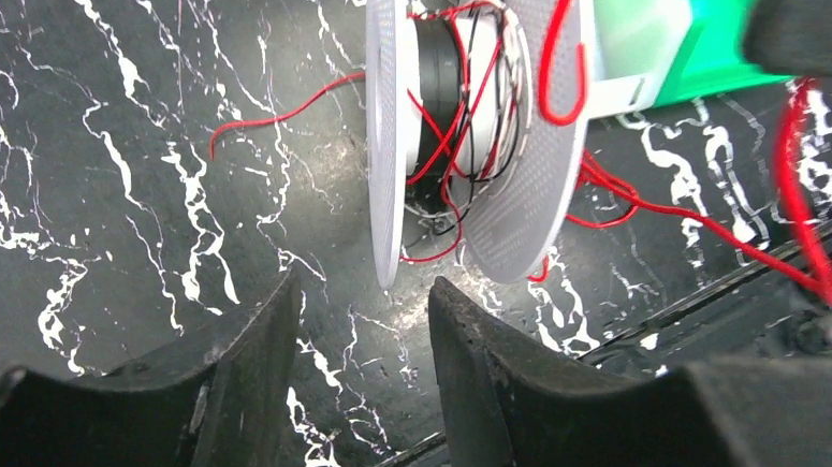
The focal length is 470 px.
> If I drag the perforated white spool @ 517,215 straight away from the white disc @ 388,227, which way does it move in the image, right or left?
Right.
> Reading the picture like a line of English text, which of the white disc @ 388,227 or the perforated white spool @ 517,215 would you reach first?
The white disc.
